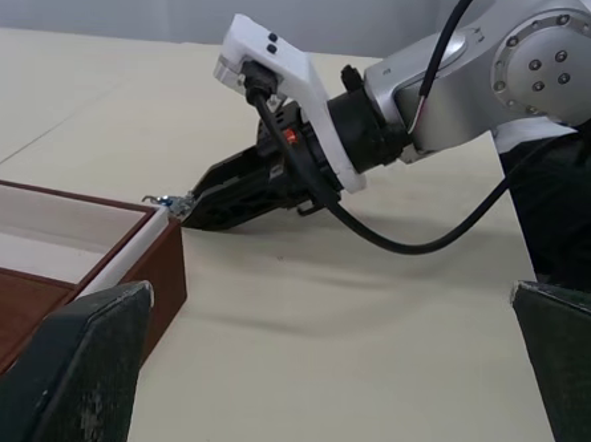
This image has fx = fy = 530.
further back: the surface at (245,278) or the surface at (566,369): the surface at (245,278)
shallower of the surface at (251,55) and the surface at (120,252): the surface at (120,252)
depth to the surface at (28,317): 7.3 inches
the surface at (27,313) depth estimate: 7.4 inches
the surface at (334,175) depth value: 11.5 inches
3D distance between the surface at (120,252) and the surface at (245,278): 3.6 inches
